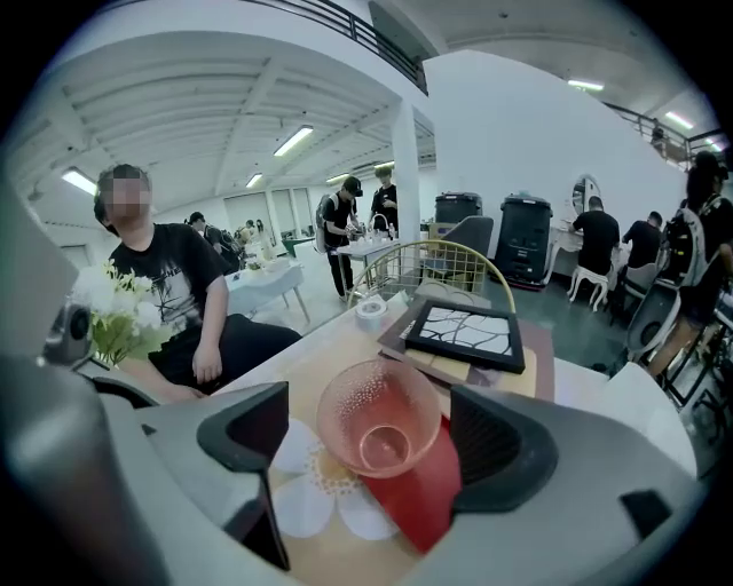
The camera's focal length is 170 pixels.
Ranking the spot at pixel (x=491, y=185) and the spot at pixel (x=452, y=182) by depth, the farther comes out as the spot at pixel (x=452, y=182).
Of the spot at pixel (x=281, y=290) and the spot at pixel (x=283, y=315), the one farther from the camera is the spot at pixel (x=283, y=315).
The distance from the camera to the spot at pixel (x=507, y=193) comes out to 1.71 meters.
Along the camera's viewing axis, the spot at pixel (x=371, y=253) is 1.75 meters out.
